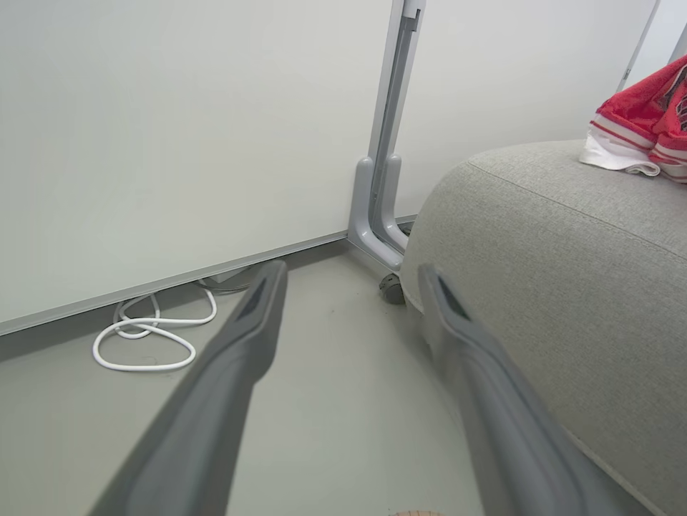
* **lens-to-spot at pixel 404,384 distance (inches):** 21.6
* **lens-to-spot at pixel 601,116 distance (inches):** 14.8
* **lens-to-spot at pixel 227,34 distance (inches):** 17.3
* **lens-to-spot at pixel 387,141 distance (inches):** 27.5
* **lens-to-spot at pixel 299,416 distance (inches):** 19.3
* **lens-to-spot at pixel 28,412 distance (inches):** 17.9
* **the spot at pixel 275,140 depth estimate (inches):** 22.0
